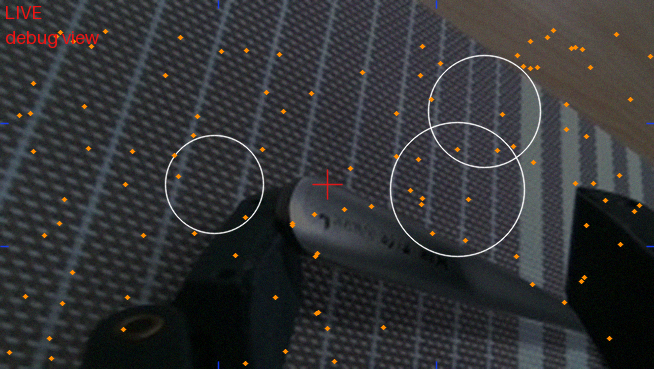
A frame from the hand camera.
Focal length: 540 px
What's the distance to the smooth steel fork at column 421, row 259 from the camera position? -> Looks like 4.6 inches.
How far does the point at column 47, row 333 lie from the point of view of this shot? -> Around 3.6 inches.
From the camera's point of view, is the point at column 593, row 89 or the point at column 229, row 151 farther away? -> I'd go with the point at column 593, row 89.
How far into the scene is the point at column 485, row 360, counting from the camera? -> About 5.4 inches.
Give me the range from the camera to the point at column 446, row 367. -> It's about 5.1 inches away.
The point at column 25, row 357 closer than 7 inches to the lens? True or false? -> true
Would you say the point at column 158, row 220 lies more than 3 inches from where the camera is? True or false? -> true
